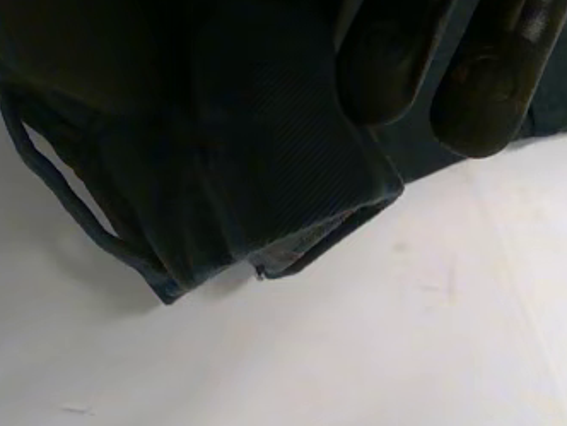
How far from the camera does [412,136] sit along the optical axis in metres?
0.237

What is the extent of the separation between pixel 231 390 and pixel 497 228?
0.421ft

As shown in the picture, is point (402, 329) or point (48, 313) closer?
point (48, 313)

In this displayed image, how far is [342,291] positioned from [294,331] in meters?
0.022

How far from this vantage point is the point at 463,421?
23.3 cm

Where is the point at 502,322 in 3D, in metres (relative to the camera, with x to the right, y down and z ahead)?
(0.080, 0.039, 0.252)

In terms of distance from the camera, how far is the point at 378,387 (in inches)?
8.42

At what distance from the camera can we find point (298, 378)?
198mm

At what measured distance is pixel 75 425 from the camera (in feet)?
0.531

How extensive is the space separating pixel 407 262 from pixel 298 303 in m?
0.047

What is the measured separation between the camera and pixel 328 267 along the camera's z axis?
0.210 m

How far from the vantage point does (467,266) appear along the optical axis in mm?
246

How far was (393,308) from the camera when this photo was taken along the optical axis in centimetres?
22.2

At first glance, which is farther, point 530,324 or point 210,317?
point 530,324

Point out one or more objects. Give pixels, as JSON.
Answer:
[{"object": "waistband", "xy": [243, 125]}]

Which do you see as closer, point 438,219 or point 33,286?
point 33,286

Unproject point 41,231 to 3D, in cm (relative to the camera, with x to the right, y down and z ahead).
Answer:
(-5.9, 0.4, 16.4)
